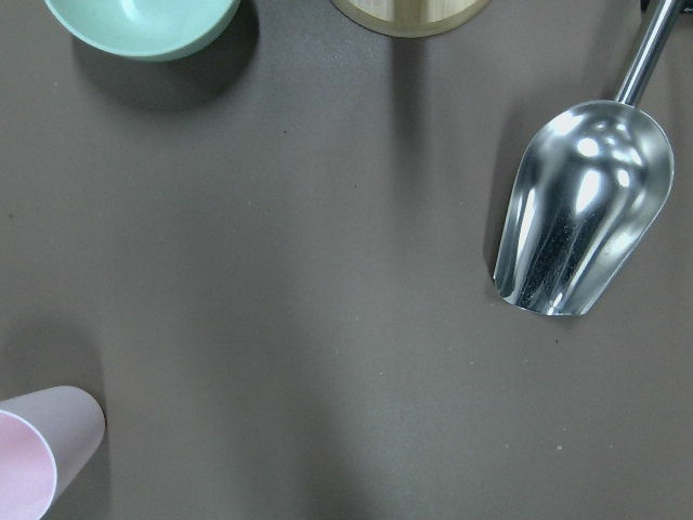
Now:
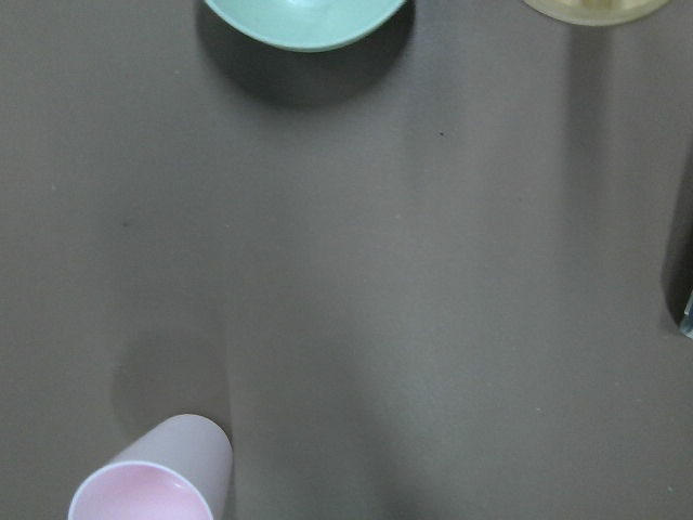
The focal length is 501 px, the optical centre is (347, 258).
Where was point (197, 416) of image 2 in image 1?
[73, 388]
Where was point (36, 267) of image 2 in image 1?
out of view
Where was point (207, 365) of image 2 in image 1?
[84, 341]
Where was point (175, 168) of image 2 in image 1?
[55, 166]
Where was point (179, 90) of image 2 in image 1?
[58, 99]
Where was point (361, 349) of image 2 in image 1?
[222, 322]
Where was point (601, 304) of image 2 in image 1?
[433, 277]
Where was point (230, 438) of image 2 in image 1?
[103, 409]
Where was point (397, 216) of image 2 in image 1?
[250, 202]
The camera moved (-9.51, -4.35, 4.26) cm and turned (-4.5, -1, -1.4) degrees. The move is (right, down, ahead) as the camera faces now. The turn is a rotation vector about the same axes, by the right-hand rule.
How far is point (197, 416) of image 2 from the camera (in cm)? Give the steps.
Same point in image 1: (73, 388)
Lens distortion: small
Corrected for the turn = (73, 388) rotated by (4.5, 1, 1.4) degrees = (86, 339)
Parallax in x = 86 - 197 = -111 px
Pixels from centre = 86 - 347 = -261 px
Depth = (focal length * move right - pixels from centre * move ahead) / parallax = (501 * (-9.51) - (-261) * 4.26) / (-111) = (-4764.51 - (-1111.86)) / (-111) = -3652.65 / (-111) = 32.9 cm
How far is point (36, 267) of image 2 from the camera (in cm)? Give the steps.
Same point in image 1: out of view, so can't triangulate
Depth by eye ~ 32.7 cm
